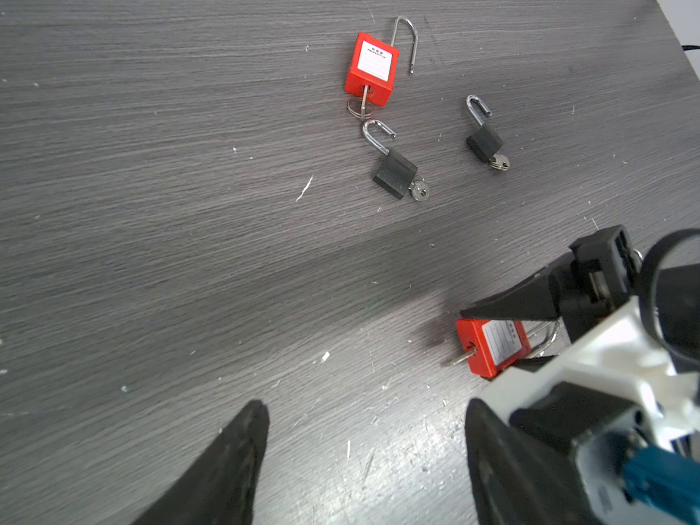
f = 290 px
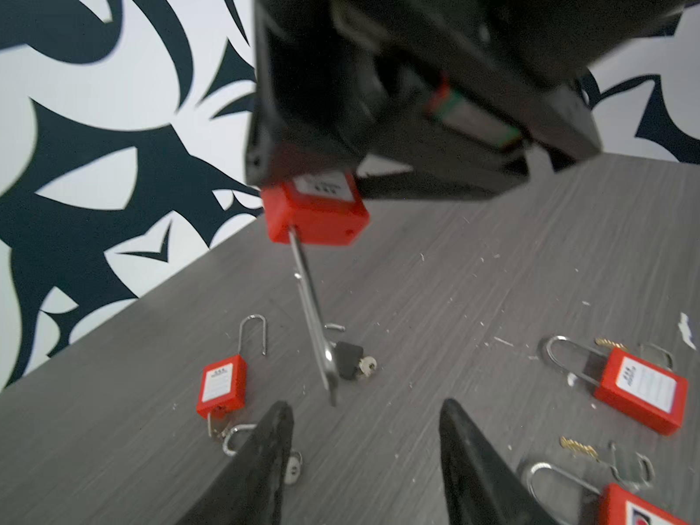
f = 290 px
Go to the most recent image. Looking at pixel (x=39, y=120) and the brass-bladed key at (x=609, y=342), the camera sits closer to the brass-bladed key at (x=609, y=342).
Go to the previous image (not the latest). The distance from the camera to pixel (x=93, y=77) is 20 cm.
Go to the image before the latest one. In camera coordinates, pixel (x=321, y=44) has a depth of 26 cm.
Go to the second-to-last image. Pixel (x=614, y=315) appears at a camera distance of 13 cm.
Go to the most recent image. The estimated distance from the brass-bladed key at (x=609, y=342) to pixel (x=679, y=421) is 7 cm.
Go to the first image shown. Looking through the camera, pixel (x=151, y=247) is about 19 cm away.
